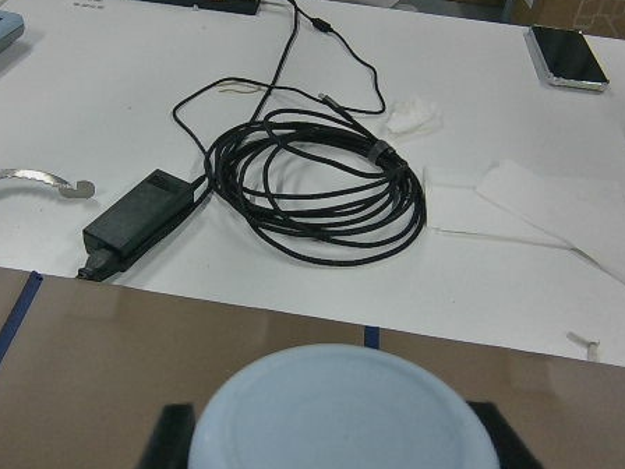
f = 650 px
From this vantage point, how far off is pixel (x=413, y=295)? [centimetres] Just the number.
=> 58.8
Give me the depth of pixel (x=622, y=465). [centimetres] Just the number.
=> 40.5
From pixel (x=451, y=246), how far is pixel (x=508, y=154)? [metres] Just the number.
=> 0.180
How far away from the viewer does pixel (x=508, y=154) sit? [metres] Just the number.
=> 0.753
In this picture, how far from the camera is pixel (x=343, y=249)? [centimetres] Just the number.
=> 61.4
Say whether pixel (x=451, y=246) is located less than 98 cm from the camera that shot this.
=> Yes.
